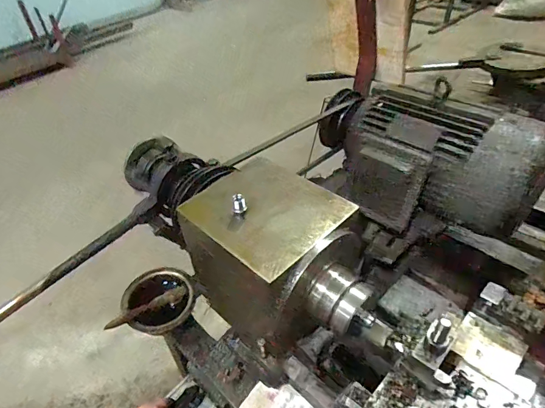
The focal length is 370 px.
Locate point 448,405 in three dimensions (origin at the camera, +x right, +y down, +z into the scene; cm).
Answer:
(17.2, 19.9, 38.5)

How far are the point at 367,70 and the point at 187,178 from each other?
54.5 centimetres

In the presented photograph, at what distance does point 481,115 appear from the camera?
618mm

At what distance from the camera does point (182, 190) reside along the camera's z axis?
627 millimetres

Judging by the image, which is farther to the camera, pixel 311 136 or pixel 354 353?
pixel 311 136

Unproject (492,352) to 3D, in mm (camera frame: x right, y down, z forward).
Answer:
(258, 175, 465)

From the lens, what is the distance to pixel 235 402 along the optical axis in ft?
1.966

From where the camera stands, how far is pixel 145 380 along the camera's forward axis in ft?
4.618

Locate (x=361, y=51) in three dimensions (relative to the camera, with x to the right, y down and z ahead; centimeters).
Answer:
(20.5, -36.0, 90.0)

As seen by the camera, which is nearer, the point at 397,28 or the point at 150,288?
the point at 150,288

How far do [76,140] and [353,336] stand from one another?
564 millimetres

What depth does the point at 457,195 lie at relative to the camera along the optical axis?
60.0 cm

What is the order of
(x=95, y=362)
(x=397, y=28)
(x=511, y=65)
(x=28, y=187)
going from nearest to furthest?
(x=28, y=187), (x=397, y=28), (x=511, y=65), (x=95, y=362)

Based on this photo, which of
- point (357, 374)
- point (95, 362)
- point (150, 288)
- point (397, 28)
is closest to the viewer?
point (357, 374)

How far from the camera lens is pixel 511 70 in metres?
1.141

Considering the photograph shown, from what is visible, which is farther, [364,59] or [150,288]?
[364,59]

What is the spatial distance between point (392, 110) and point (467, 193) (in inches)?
7.28

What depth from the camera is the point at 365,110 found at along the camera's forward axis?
70.2cm

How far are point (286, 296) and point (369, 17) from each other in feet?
2.275

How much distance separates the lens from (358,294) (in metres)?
0.422

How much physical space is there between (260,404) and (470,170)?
18.52 inches

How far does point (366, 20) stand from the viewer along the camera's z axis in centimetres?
84.1

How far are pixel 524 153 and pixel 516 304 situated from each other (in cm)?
21.5
